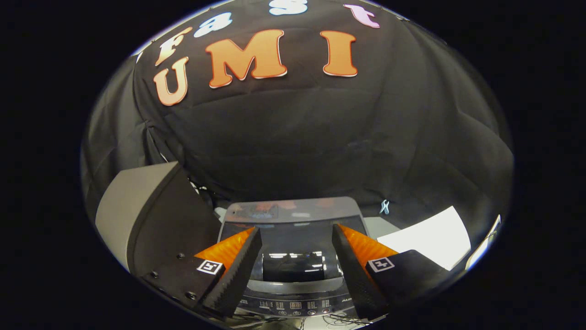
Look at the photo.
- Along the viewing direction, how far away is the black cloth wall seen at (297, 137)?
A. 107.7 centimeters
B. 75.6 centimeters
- B
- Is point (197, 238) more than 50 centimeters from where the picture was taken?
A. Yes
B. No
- B
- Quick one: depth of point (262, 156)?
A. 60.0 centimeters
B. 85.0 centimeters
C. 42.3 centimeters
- B
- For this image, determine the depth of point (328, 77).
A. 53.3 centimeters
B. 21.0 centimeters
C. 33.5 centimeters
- A
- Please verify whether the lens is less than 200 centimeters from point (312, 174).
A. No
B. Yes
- B
